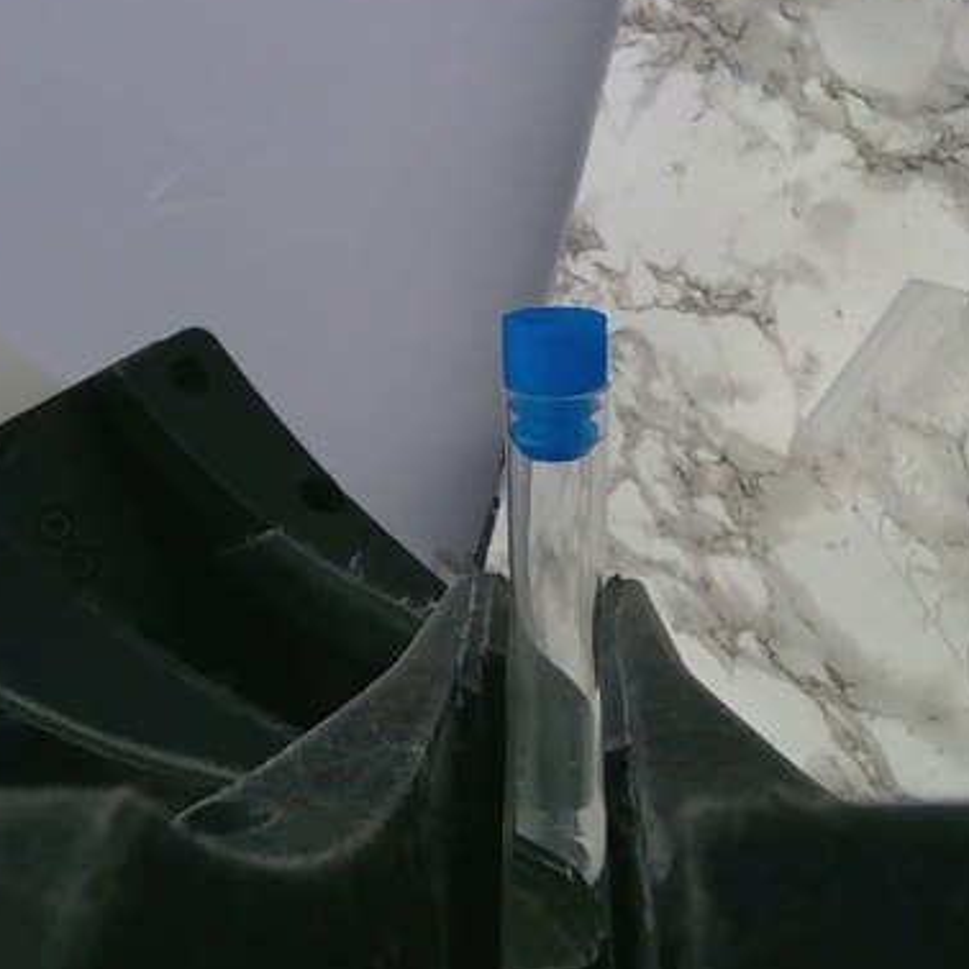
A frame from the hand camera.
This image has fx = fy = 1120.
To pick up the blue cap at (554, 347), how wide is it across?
1.2 centimeters
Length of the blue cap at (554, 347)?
1.8 centimeters
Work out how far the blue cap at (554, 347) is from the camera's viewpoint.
12.7 centimeters
